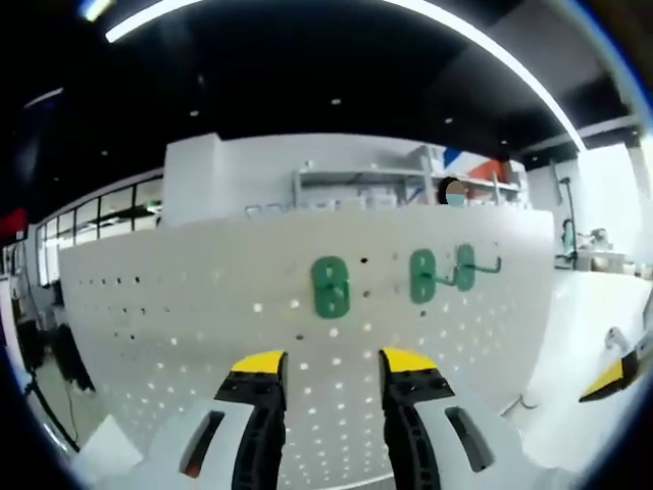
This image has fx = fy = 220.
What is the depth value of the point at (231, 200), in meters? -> around 2.41 metres
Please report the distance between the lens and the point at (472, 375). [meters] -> around 0.18 metres
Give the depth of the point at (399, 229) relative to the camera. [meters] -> around 0.16 metres
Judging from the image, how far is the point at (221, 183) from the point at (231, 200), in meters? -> around 0.26 metres
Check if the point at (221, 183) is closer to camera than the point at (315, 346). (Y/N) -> N
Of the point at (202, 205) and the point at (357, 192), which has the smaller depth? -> the point at (202, 205)
